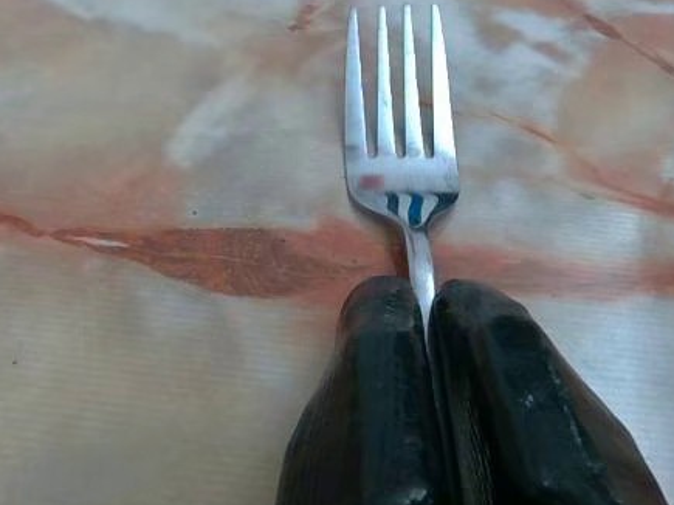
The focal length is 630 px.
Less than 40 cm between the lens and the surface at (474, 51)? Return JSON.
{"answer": true}
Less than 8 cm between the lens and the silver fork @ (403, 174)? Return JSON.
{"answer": false}
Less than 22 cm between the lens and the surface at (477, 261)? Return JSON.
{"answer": true}
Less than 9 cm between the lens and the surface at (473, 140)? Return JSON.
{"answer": false}
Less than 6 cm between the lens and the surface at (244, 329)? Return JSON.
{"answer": false}
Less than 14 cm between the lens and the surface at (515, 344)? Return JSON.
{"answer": true}
